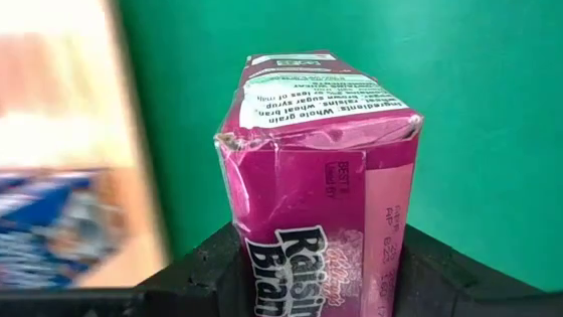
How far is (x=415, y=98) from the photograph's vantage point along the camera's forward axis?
25.7cm

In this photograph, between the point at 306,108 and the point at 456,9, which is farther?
the point at 456,9

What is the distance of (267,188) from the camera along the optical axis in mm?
68

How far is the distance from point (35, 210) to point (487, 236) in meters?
0.35

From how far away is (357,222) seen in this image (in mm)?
71

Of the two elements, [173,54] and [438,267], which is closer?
[438,267]

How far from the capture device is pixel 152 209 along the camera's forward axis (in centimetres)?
29.4

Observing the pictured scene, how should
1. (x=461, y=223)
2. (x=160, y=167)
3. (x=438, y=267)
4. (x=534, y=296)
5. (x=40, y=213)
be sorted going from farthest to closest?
(x=160, y=167)
(x=461, y=223)
(x=40, y=213)
(x=438, y=267)
(x=534, y=296)

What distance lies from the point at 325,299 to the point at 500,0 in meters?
0.25

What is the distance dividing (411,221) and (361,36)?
0.16 m

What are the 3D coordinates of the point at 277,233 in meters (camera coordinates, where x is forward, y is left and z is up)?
(0.071, 0.001, -0.017)

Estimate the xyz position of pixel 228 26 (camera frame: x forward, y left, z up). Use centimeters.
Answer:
(27.2, 4.4, 10.9)

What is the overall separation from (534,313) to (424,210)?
258mm

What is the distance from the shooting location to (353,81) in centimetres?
8.8

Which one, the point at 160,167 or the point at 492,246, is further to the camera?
the point at 160,167

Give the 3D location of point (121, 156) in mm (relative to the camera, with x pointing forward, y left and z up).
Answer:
(277, 137, 2)

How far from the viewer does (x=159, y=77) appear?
0.973 feet

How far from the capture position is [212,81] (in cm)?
28.7

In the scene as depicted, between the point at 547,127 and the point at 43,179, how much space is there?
1.304 ft

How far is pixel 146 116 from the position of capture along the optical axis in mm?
309

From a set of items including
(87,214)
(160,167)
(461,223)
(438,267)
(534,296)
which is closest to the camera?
(534,296)

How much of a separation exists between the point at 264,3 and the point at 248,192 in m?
0.23

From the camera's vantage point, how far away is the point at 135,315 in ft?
0.12
